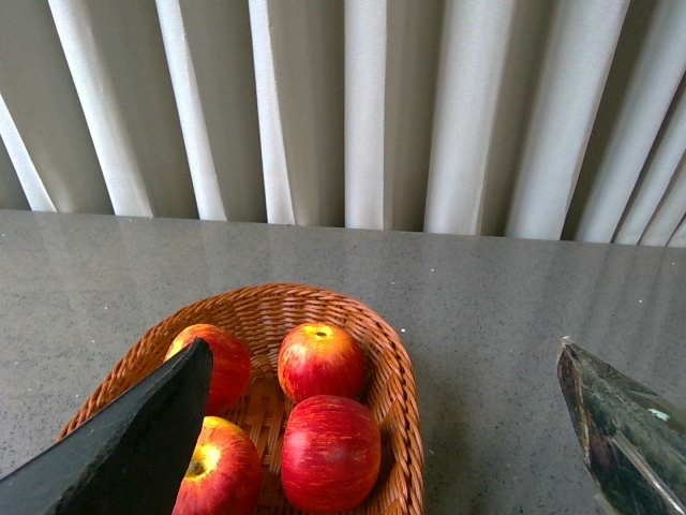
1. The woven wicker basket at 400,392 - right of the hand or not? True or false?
true
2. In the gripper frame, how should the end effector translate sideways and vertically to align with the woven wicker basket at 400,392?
The gripper should go 0.034 m right and 0.172 m down.
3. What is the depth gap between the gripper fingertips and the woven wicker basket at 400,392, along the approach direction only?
The woven wicker basket at 400,392: 0.150 m.
